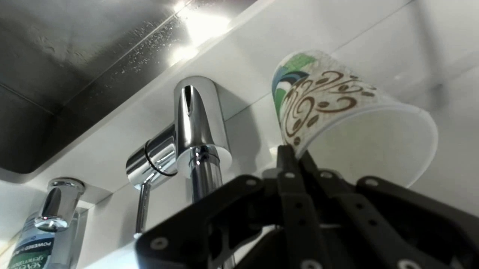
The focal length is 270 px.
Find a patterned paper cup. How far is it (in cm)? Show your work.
Location: (366, 135)
Opposite edges: (272, 83), (424, 170)
Span in the image = sqrt((424 - 272)^2 + (170 - 83)^2) = 175 px
Physical span: about 12.1 cm
Distance from the camera = focal length * physical span / span in the image = 270 * 12.1 / 175 = 18.7 cm
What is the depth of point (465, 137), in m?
0.28
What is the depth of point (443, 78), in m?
0.32
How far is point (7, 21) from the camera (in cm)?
39.8
